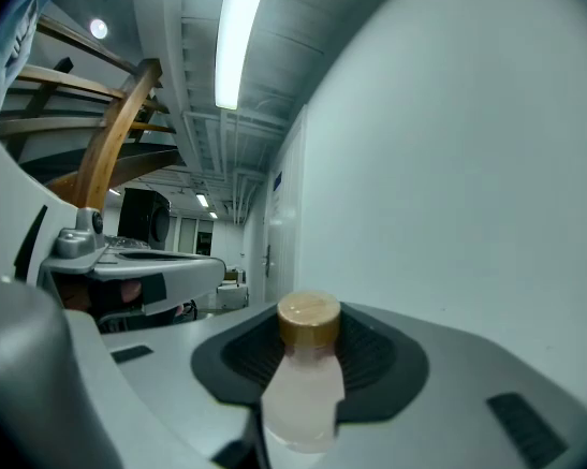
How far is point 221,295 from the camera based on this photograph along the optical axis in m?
3.01

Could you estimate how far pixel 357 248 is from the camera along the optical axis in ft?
1.29

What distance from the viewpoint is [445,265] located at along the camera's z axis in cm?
18.9

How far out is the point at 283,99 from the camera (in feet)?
3.67

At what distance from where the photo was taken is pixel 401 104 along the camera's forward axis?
0.25 metres

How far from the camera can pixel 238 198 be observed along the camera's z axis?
3.04 meters

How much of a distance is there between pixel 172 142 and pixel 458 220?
2.96 m

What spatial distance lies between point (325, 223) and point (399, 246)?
0.976 feet

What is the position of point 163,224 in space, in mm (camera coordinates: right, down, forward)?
(-1611, -96, 1764)

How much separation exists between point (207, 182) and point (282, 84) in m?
2.19

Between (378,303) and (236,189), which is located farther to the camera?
(236,189)

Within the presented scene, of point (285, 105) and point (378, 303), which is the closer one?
point (378, 303)

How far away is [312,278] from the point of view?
24.48 inches

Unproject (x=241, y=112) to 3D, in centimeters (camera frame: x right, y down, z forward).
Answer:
(-41.9, -93.1, 104.9)

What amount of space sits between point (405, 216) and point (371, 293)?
188 mm

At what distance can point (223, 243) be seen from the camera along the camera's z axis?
408.4cm

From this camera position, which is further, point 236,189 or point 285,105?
point 236,189
